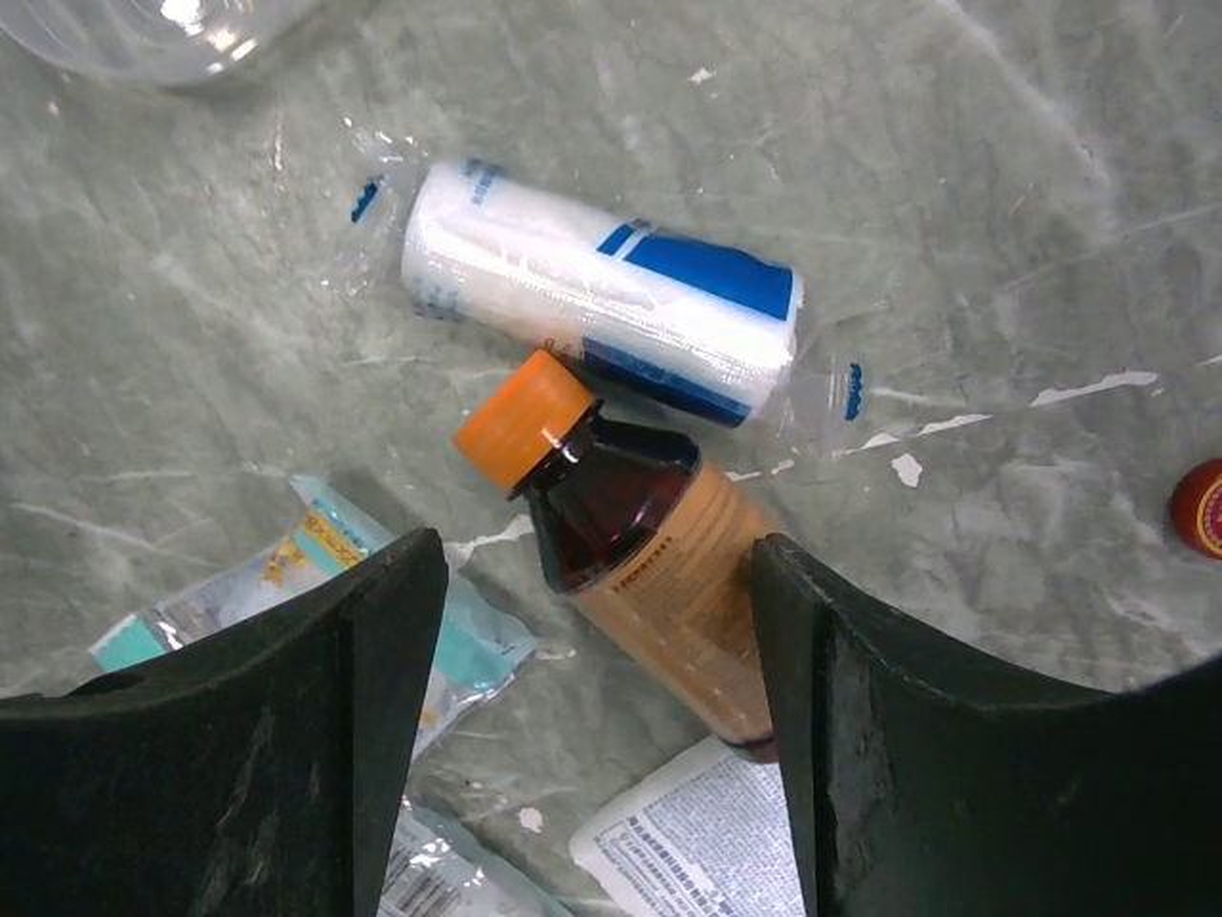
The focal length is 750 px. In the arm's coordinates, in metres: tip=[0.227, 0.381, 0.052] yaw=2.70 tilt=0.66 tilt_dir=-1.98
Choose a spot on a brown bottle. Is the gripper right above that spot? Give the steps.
Brown bottle: pixel (646, 533)
Where the gripper would land: (609, 537)
Offset right in the image ≈ 0.007 m
Offset up in the image ≈ 0.002 m
Image right, in the arm's axes = (cos(yaw), sin(yaw)) = (cos(2.70), sin(2.70)) = (-0.904, 0.427)
Image up, in the arm's axes = (-sin(yaw), cos(yaw)) = (-0.427, -0.904)
Move = offset right × image right + offset up × image up = 0.007 × (-0.904, 0.427) + 0.002 × (-0.427, -0.904) = (-0.007, 0.001) m
New position = tip + move = (0.227, 0.381) + (-0.007, 0.001) = (0.220, 0.382) m
Distance to move = √((-0.007)² + 0.001²) = 0.007 m
Lined up (within 0.02 m)? 0.007 < 0.02, so yes
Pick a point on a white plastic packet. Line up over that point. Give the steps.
White plastic packet: pixel (485, 640)
Where the gripper would land: (609, 537)
Offset right in the image ≈ -0.031 m
Offset up in the image ≈ -0.036 m
Image right, in the arm's axes = (cos(yaw), sin(yaw)) = (cos(2.70), sin(2.70)) = (-0.904, 0.427)
Image up, in the arm's axes = (-sin(yaw), cos(yaw)) = (-0.427, -0.904)
Move = offset right × image right + offset up × image up = -0.031 × (-0.904, 0.427) + (-0.036) × (-0.427, -0.904) = (0.043, 0.019) m
New position = tip + move = (0.227, 0.381) + (0.043, 0.019) = (0.270, 0.400) m
Distance to move = √(0.043² + 0.019²) = 0.047 m
Lined up to begin with (within 0.02 m)? 0.047 ≥ 0.02, so no
